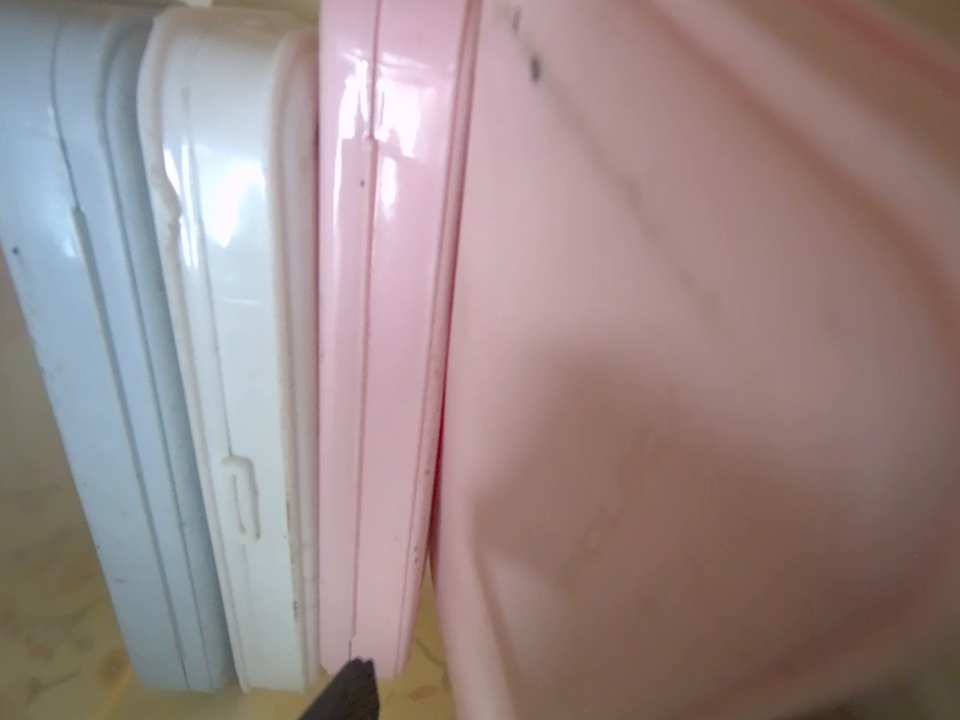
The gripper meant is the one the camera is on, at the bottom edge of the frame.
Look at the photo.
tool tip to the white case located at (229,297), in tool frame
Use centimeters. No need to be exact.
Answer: left 7; up 6; forward 4
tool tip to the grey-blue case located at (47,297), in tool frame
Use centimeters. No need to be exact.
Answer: left 11; up 6; forward 4
